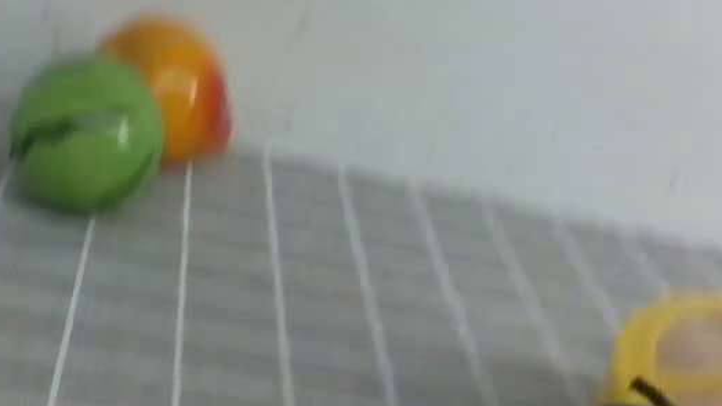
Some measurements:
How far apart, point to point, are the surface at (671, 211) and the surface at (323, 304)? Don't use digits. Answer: Thirteen inches.
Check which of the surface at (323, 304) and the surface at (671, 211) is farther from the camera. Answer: The surface at (671, 211).
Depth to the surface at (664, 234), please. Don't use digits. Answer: Thirty-four inches.
